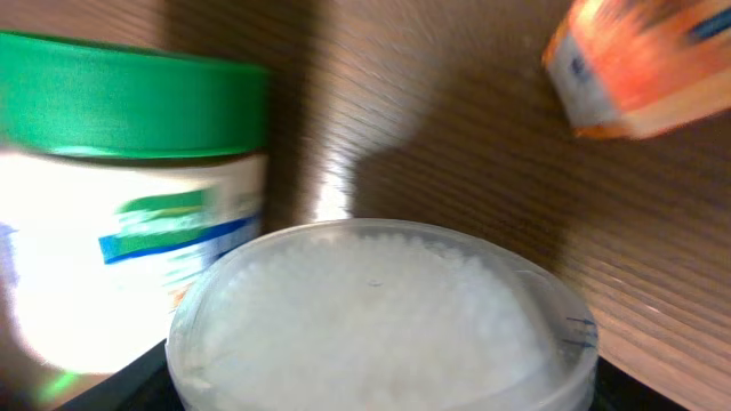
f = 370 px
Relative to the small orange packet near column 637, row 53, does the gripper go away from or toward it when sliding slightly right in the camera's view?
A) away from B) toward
B
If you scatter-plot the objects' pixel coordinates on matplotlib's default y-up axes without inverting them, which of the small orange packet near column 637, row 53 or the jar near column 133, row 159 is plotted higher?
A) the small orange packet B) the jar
B
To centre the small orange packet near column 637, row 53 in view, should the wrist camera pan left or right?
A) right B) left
A
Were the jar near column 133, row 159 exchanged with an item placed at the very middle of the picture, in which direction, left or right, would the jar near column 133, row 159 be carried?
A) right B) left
A
